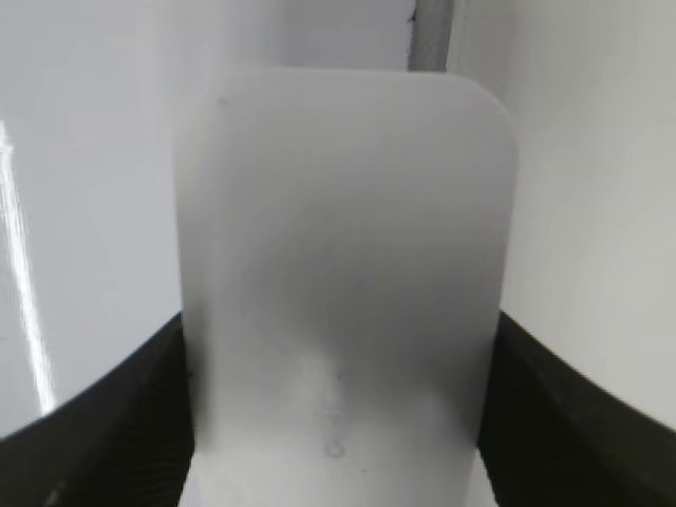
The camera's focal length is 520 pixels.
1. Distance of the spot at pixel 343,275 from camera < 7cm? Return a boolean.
false
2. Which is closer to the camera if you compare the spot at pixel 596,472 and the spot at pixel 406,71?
the spot at pixel 596,472
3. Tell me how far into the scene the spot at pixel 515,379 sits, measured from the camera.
around 9.3cm
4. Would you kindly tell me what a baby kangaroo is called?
A joey
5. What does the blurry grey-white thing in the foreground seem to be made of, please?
It looks like smooth plastic, though the blur makes it hard to be certain.
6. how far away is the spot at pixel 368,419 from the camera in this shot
around 10.7cm
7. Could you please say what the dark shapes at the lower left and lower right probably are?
Probably the gripper's fingers
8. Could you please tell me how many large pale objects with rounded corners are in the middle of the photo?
There is one large pale object with rounded corners.
